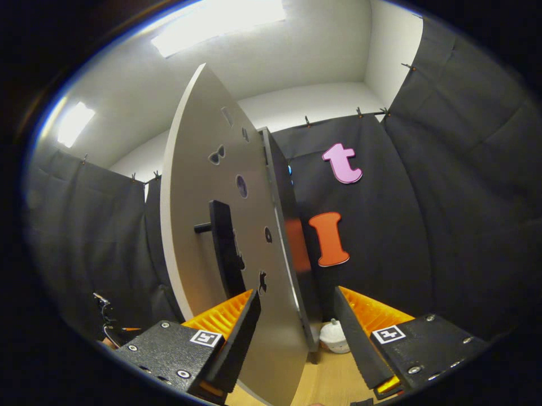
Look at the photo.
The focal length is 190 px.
What distance separates the point at 398,275 from the camera? (in inches) Just the number.

26.7

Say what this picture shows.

A wide-angle view past two open gripper fingers shows a pale door-like panel with a black handle, with black curtains behind it.

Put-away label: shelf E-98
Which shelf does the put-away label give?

The label gives shelf E-98.

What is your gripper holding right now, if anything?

Nothing, it's empty.

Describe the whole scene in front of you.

A large pale panel with a dark handle and several small stickers stands open in front of your gripper. Black curtains surround the area, with a pink letter t and an orange letter-shaped piece on the one at the back. Bright lights shine from the white ceiling, and a small white object sits on the wooden surface below.

What is the direct line distance between the white door at 208,237 and the point at 389,186? (in inches) Just the number.

37.6

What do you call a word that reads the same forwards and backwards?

A palindrome

